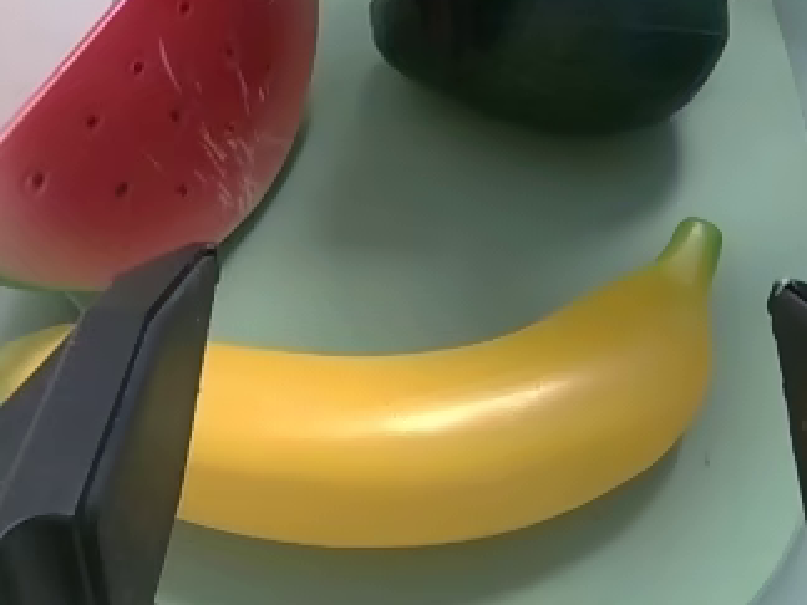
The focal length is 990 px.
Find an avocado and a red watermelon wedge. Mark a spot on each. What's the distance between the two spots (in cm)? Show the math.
Avocado: at (599, 36), depth ≈ 23.5 cm
Red watermelon wedge: at (150, 143), depth ≈ 20.9 cm
Difference across the image ≈ 10.4 cm
Depth difference = 23.5 - 20.9 = 2.6 cm
Total distance = sqrt(difference across the image^2 + depth difference^2) = sqrt(10.4^2 + 2.6^2) = 10.7 cm
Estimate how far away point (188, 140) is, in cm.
21.9
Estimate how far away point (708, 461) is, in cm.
20.4
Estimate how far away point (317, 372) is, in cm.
19.4
